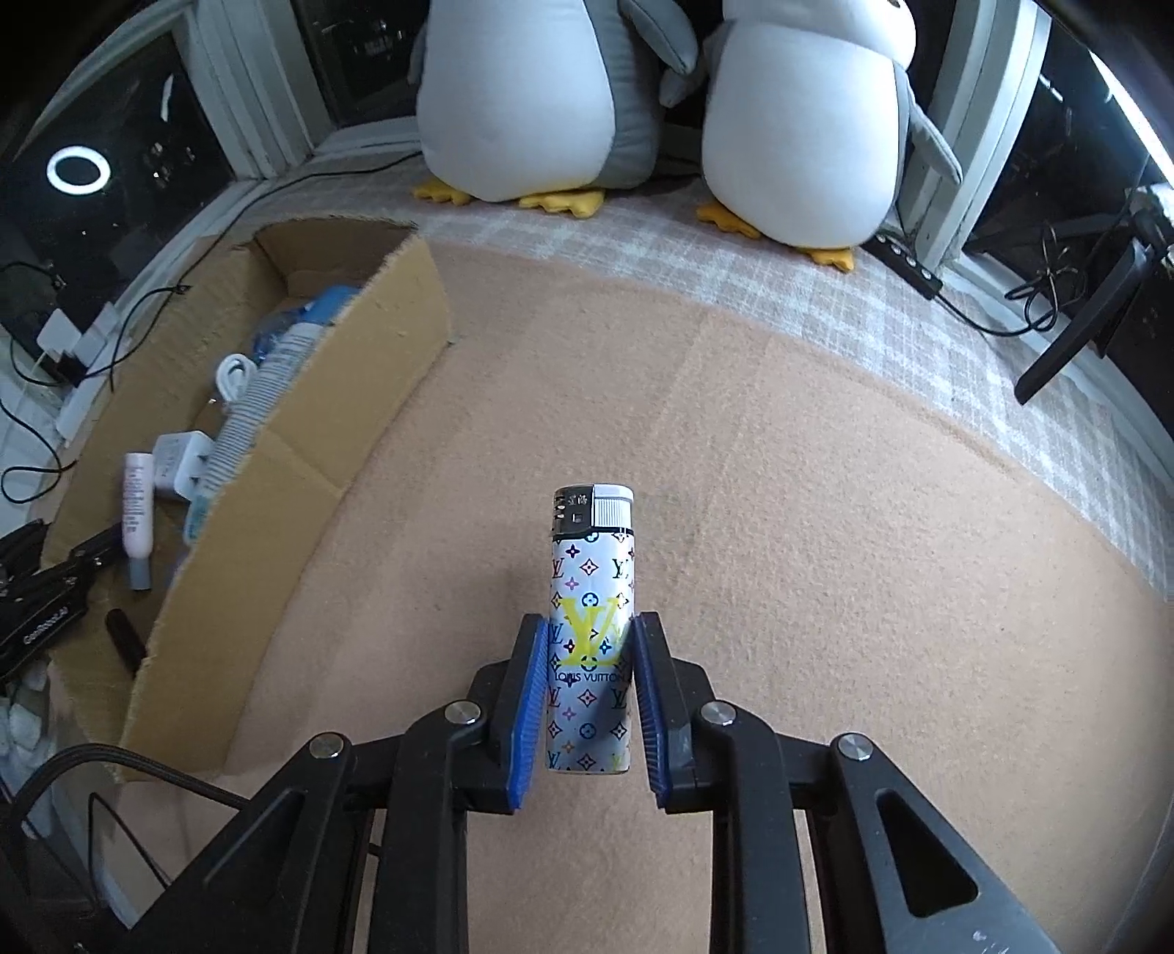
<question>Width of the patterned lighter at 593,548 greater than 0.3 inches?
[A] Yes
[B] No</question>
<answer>[A] Yes</answer>
